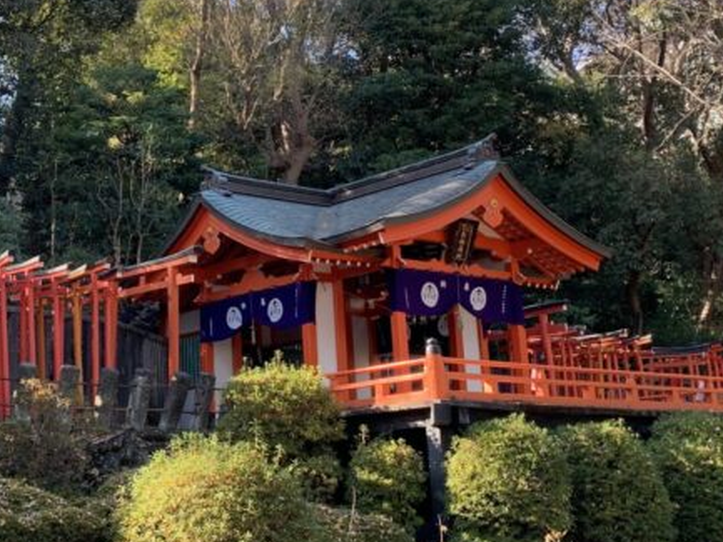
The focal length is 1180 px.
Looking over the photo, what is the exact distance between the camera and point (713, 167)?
94.3 feet

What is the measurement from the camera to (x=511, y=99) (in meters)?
27.9

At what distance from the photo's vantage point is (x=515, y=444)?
11796 millimetres

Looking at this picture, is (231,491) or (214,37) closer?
(231,491)

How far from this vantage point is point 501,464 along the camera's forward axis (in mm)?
11665

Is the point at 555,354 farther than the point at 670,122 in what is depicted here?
No

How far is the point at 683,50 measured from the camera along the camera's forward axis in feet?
85.5

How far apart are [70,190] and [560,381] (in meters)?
11.9

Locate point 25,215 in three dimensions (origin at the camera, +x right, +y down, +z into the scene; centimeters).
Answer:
(-606, -98, 2085)

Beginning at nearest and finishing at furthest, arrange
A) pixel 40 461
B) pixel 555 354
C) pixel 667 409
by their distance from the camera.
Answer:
pixel 40 461 < pixel 667 409 < pixel 555 354

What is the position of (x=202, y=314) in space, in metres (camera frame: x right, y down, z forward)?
(-2.25, 0.62, 16.70)

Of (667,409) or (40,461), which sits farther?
(667,409)

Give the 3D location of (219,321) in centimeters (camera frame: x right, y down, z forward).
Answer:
(-197, 70, 1640)

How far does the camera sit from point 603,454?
40.3 ft

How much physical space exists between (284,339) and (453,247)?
112 inches

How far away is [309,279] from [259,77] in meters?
10.9

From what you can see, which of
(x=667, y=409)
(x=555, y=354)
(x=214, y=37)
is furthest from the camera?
(x=214, y=37)

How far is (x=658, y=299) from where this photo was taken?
27.8m

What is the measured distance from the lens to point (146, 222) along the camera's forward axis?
22.7 m

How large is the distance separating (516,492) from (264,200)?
7.35 meters

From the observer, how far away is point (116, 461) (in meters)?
11.3

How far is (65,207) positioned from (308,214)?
253 inches

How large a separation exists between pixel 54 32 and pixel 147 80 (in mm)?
2415
